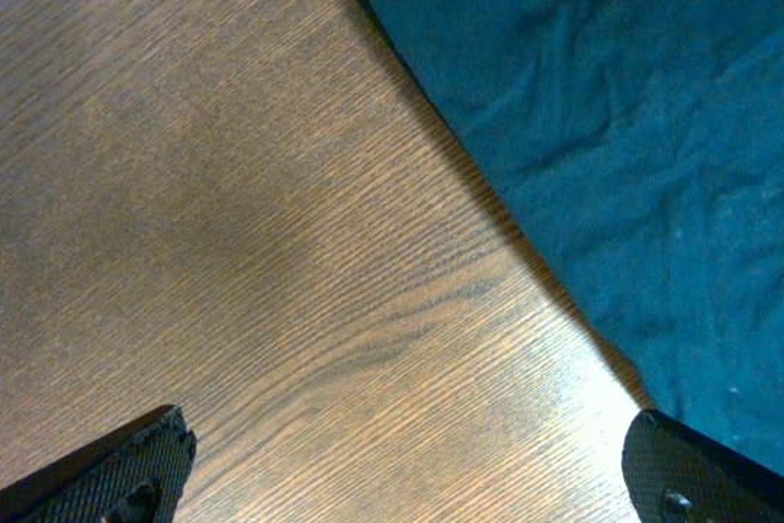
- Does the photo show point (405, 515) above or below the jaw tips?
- Point (405, 515) appears below the jaw tips in the photo.
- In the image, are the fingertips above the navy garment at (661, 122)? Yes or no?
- No.
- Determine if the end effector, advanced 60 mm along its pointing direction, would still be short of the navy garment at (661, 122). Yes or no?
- Yes
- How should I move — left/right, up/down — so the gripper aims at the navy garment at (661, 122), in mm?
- You'd go 100 mm to the right and 44 mm up.
